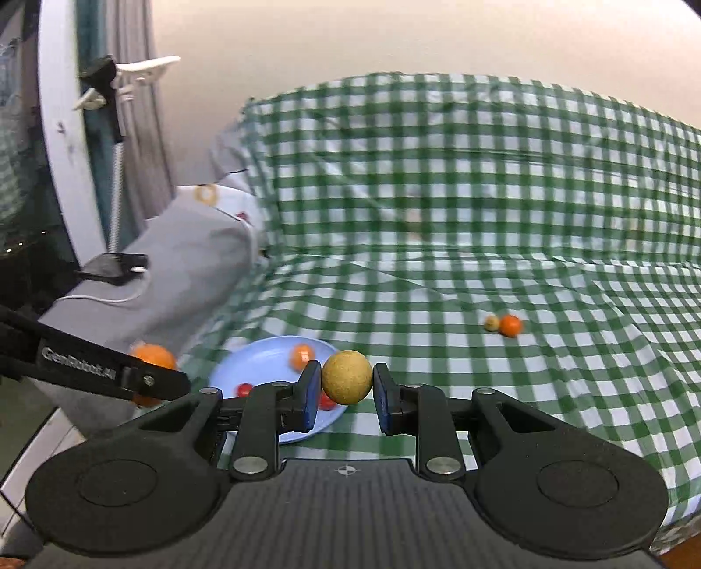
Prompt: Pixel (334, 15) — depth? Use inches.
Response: roughly 26.6 in

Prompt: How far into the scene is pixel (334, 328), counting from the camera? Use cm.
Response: roughly 55.8 cm

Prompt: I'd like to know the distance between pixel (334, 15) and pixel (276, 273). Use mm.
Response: roughly 745 mm

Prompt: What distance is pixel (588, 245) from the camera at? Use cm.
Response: roughly 66.3 cm

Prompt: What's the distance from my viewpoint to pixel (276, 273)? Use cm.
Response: roughly 73.5 cm

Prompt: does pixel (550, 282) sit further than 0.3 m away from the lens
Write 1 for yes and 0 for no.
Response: 1

